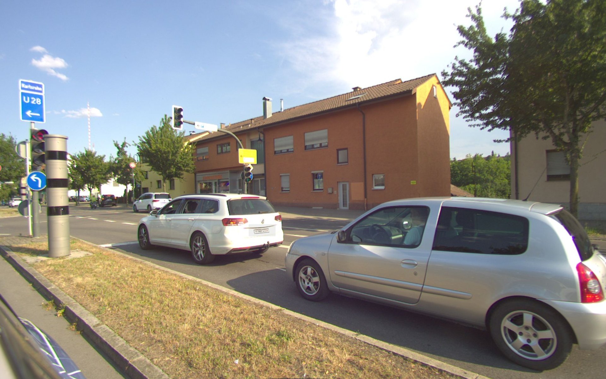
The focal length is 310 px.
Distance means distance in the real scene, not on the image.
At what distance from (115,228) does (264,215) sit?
11.0 m

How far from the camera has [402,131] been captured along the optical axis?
62.8ft

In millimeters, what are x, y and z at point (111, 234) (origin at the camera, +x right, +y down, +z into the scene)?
(-7225, 1738, 12204)

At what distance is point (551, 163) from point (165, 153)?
27913mm

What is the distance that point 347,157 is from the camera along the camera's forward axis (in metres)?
23.7

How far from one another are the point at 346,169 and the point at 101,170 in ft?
131

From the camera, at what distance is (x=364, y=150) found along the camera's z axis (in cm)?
2084

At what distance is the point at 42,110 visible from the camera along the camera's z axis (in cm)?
1034

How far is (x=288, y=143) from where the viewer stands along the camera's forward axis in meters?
25.9

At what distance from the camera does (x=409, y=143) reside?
1887 cm

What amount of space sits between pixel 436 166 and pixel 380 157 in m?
3.86

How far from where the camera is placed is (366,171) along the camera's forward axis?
20.8 metres

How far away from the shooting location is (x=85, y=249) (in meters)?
7.86

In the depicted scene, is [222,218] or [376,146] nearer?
[222,218]

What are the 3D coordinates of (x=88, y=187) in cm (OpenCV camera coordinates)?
(-3215, -19, 4828)

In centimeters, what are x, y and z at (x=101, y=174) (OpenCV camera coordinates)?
(-2887, -197, 4617)

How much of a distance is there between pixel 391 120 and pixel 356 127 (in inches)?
99.3

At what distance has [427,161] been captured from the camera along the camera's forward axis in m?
19.6

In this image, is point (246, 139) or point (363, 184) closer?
point (363, 184)

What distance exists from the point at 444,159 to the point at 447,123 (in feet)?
8.79

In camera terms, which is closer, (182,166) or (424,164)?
(424,164)

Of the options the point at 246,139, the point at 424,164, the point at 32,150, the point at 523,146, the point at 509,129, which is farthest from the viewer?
the point at 246,139

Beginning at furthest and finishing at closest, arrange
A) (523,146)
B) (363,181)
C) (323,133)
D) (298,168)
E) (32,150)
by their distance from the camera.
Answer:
(298,168) > (323,133) > (363,181) > (523,146) > (32,150)
